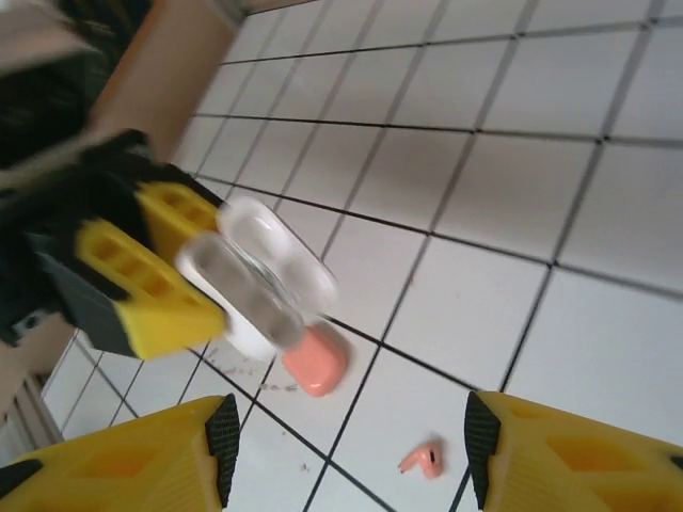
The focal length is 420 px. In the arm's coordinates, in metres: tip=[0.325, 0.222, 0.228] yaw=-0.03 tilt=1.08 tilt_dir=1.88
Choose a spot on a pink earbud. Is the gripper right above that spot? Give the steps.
Pink earbud: at (425, 456)
Spot straight below the gripper: (542, 463)
Error right in the image ≈ -0.070 m
Error up in the image ≈ 0.008 m
Image right, in the arm's axes = (cos(yaw), sin(yaw)) = (cos(-0.03), sin(-0.03)) = (1.000, -0.030)
Image up, in the arm's axes = (-sin(yaw), cos(yaw)) = (0.030, 1.000)
Move = error right × image right + error up × image up = -0.070 × (1.000, -0.030) + 0.008 × (0.030, 1.000) = (-0.070, 0.010) m
Target = tip + move = (0.325, 0.222) + (-0.070, 0.010) = (0.255, 0.232) m
Distance to move = √((-0.070)² + 0.010²) = 0.071 m
Lined up (within 0.02 m)? 0.071 ≥ 0.02, so no
